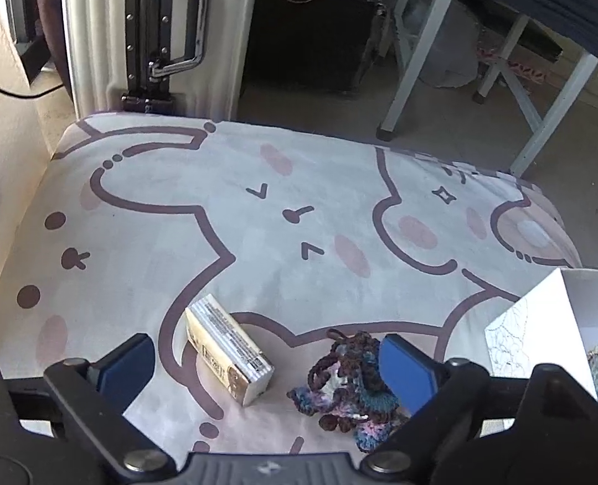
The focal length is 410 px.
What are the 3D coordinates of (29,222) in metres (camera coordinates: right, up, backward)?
(-0.274, 0.021, -0.356)

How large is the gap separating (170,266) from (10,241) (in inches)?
6.92

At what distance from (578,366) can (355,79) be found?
2.528 ft

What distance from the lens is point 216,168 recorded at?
438 mm

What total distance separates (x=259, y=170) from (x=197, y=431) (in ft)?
0.93

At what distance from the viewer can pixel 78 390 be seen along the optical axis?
7.7cm

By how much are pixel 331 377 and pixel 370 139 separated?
64.3 cm

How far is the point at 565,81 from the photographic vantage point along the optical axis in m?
1.44

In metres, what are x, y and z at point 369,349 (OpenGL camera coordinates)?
(0.052, -0.078, -0.293)

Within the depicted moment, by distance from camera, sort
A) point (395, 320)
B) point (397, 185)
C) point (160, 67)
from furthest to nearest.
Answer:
point (397, 185)
point (160, 67)
point (395, 320)

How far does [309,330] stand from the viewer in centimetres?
35.2

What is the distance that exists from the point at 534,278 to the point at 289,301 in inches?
12.91

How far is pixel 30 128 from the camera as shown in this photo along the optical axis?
0.38m

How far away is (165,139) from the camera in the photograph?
17.55 inches

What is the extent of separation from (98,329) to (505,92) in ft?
4.63

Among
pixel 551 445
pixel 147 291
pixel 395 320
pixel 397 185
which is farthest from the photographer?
pixel 397 185

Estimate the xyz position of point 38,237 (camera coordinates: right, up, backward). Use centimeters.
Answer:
(-25.4, 0.5, -34.6)

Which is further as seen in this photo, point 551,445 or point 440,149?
point 440,149

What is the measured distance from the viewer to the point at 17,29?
1.408ft

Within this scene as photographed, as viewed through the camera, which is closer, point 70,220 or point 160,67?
point 70,220

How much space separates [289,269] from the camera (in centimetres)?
38.6

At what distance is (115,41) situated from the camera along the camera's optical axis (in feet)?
1.35

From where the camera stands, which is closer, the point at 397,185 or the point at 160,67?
the point at 160,67
